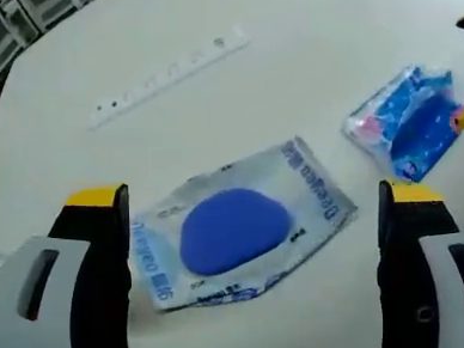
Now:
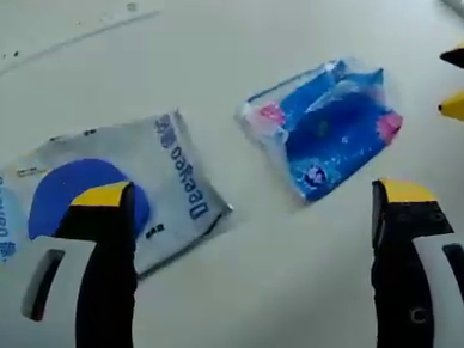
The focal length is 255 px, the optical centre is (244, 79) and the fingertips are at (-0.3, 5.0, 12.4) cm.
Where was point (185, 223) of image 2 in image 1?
[322, 224]
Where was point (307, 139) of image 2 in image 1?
[403, 142]
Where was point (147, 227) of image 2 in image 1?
[291, 233]
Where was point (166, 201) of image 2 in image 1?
[304, 210]
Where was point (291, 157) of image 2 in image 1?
[393, 159]
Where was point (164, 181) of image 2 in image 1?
[299, 194]
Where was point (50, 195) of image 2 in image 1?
[198, 227]
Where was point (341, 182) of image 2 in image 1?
[428, 171]
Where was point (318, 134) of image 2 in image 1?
[410, 137]
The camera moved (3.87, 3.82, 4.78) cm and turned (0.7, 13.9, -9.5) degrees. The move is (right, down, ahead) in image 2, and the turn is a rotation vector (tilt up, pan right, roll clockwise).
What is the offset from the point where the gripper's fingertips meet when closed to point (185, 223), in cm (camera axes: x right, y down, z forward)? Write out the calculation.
Match in image 1: (322, 224)
Lens distortion: too large to triangulate
Depth ≈ 15.0 cm
Right of the camera ≈ -4.0 cm
Down from the camera ≈ 9.8 cm
From the fingertips = (right, down, depth) − fingertips = (-4.0, 9.8, 15.0) − (-0.3, 5.0, 12.4) = (-3.7, 4.8, 2.6) cm
Between the fingers? no
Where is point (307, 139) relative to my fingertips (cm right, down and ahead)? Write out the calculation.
Match in image 1: (403, 142)
Lens distortion: too large to triangulate
Depth ≈ 20.1 cm
Right of the camera ≈ 5.2 cm
Down from the camera ≈ 4.9 cm
From the fingertips = (right, down, depth) − fingertips = (5.2, 4.9, 20.1) − (-0.3, 5.0, 12.4) = (5.5, -0.1, 7.7) cm
Between the fingers? no
